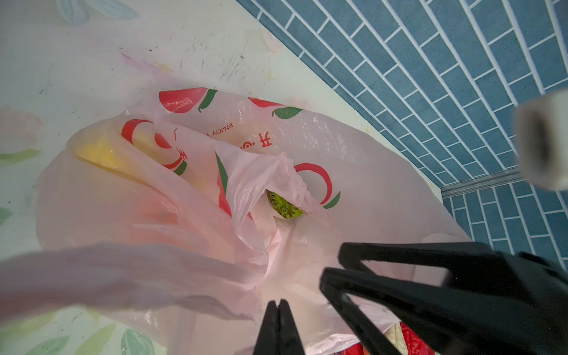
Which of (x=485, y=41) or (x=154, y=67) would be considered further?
(x=485, y=41)

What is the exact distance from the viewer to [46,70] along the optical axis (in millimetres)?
218

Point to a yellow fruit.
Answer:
[98,154]

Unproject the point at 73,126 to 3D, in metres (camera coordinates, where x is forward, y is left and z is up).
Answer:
(0.217, 0.221, 0.070)

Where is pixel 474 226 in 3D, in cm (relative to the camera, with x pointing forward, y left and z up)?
(73.1, -72.9, -11.1)

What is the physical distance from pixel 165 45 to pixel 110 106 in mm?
131

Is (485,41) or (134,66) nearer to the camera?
(134,66)

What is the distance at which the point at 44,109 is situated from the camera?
208 millimetres

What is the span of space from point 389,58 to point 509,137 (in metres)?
0.456

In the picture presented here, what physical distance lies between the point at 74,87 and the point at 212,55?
20.0 centimetres

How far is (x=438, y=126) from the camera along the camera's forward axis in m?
0.601

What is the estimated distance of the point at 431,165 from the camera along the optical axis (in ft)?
2.441

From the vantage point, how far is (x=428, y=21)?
403mm

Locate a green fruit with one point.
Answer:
(284, 209)

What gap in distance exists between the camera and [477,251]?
9.0 cm

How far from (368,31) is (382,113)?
229 mm

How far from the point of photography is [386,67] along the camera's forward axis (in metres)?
0.491

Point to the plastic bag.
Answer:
(375,234)

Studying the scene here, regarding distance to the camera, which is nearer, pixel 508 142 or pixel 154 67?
pixel 154 67

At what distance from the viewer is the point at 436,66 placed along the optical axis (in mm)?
466
